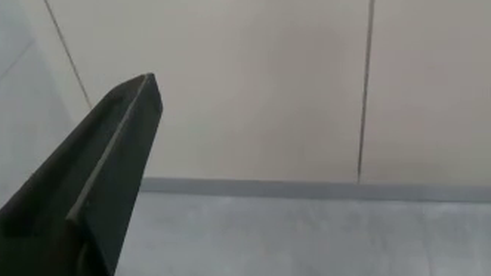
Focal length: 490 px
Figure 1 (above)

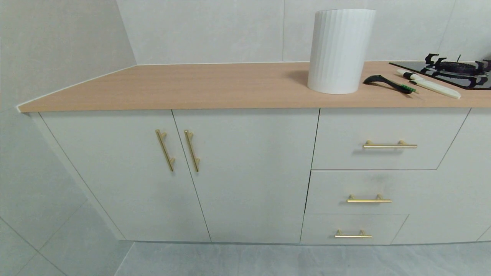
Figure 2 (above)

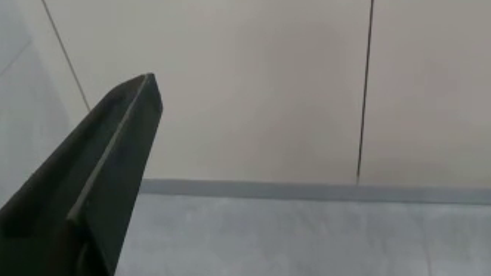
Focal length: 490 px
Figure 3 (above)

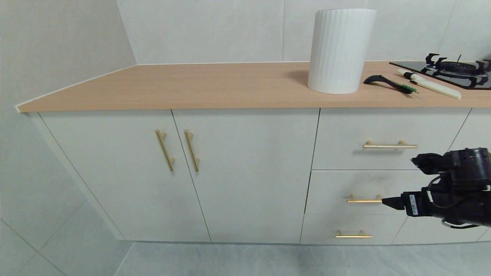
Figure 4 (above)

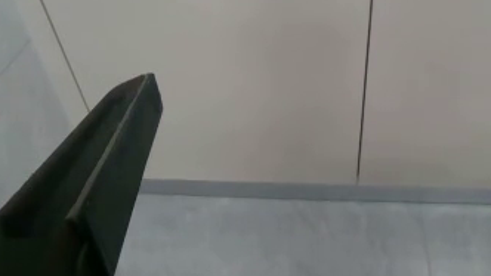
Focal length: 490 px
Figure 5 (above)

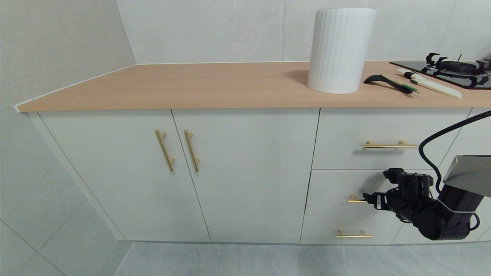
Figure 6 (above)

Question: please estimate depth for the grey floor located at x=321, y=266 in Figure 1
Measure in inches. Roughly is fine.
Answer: 31 in

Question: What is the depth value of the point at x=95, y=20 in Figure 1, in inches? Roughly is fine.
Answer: 24 in

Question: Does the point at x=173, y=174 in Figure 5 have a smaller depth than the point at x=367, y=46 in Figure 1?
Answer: No

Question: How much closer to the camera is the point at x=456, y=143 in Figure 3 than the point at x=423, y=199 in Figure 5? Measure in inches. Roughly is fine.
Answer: 7 in

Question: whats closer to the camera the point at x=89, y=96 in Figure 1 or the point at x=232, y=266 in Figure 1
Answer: The point at x=89, y=96 in Figure 1

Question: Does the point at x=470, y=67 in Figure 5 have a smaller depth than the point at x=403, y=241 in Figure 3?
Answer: Yes

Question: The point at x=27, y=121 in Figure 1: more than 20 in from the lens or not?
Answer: Yes

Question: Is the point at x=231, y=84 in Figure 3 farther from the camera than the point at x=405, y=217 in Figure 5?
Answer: No

